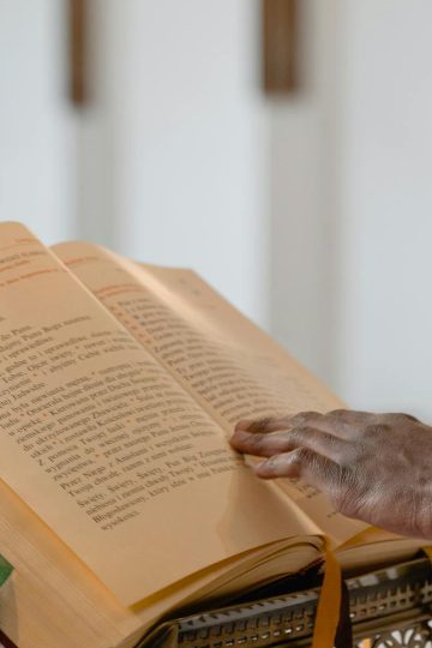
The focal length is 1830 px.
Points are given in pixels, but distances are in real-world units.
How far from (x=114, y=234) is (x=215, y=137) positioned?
0.75m

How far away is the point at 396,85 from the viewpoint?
751 centimetres

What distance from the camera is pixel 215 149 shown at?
985cm

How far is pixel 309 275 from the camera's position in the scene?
778 centimetres

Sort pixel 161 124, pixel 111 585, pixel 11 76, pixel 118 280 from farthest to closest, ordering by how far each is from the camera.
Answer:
pixel 11 76 → pixel 161 124 → pixel 118 280 → pixel 111 585

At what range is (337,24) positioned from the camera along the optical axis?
7.43m

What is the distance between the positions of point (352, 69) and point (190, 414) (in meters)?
6.16

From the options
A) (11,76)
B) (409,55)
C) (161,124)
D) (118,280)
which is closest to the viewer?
(118,280)

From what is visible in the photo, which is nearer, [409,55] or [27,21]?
[409,55]

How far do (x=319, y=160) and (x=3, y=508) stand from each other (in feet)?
21.0

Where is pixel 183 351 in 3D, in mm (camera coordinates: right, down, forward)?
(-28, 23, 1536)

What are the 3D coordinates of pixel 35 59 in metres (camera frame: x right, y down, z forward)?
(-1.21, -1.78, 12.35)

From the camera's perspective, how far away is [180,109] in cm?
966

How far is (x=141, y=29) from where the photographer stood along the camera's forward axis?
9.53 meters

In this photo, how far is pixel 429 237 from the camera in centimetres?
766

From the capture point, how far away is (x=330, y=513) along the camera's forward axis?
57.3 inches

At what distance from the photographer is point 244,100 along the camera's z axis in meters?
9.94

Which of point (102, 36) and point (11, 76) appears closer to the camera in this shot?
point (102, 36)

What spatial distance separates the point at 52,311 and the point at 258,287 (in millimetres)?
8420

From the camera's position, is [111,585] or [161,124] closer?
[111,585]

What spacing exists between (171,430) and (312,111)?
6.35 metres

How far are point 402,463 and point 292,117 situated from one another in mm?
6491

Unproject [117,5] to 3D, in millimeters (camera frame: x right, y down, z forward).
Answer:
(-518, -1666, 9607)
